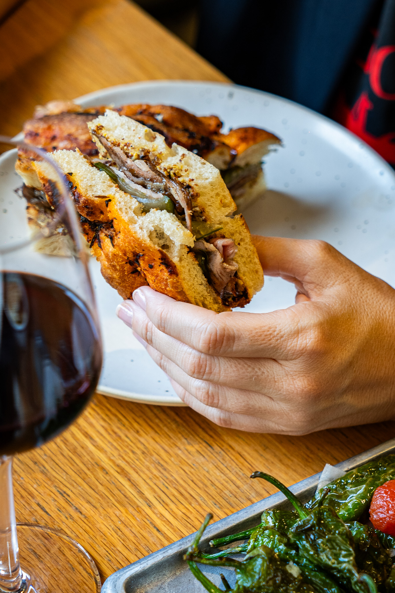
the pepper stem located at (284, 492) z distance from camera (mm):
352
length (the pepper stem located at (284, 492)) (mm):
30
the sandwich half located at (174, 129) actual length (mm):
149
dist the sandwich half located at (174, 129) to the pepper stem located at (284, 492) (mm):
240
